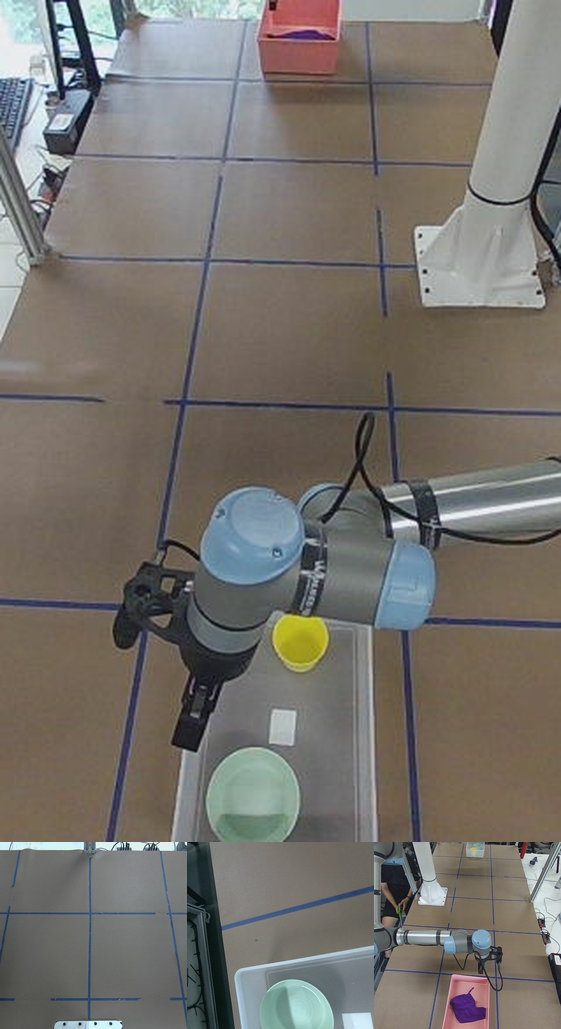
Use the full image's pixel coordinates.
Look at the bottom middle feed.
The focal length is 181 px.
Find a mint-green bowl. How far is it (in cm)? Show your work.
Location: (310, 1010)
Endpoints: (261, 1004), (329, 1004)
Span in pixels = 329 - 261 = 68 px
Real span: about 11.5 cm
Distance = focal length * real span / span in pixels = 181 * 11.5 / 68 = 30.6 cm
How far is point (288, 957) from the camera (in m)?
0.366
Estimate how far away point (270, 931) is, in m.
0.384
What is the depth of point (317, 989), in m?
0.311
